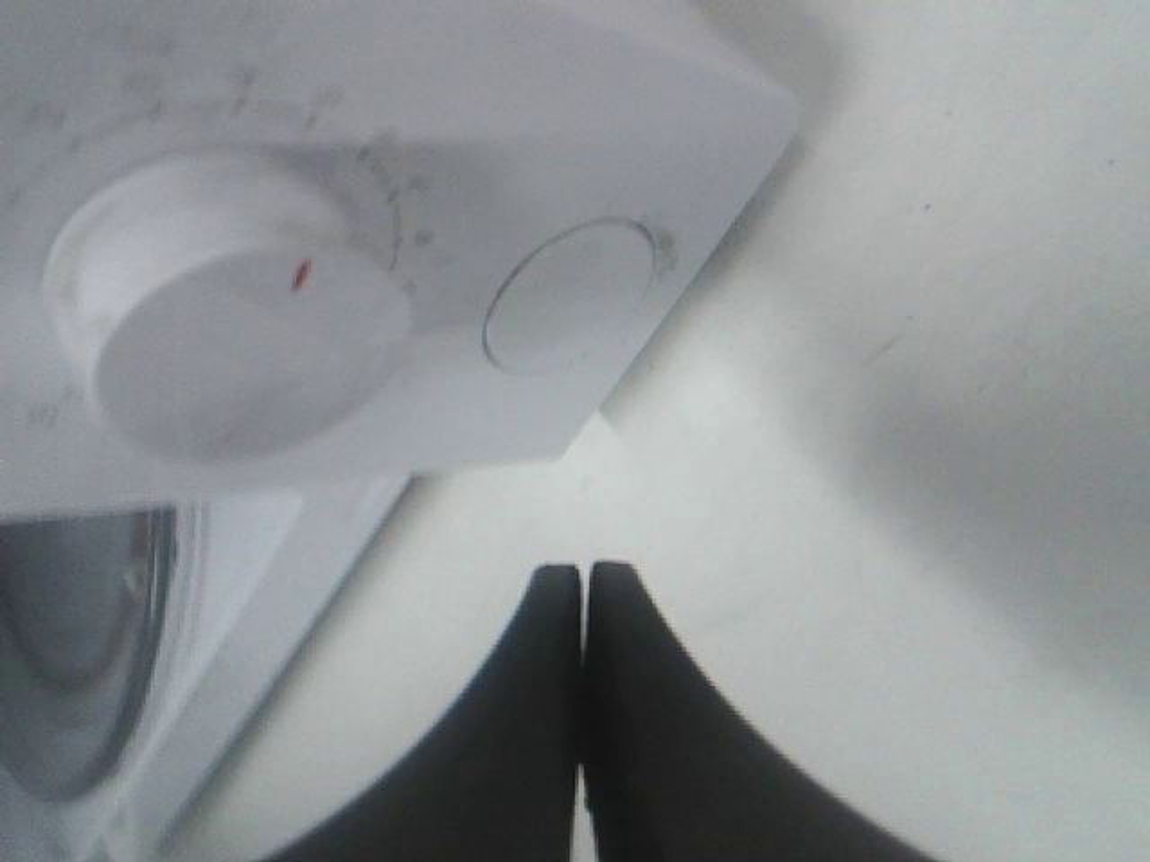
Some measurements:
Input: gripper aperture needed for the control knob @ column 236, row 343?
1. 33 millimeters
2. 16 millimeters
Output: 1
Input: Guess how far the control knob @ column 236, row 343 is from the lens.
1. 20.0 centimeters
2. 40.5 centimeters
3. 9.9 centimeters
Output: 3
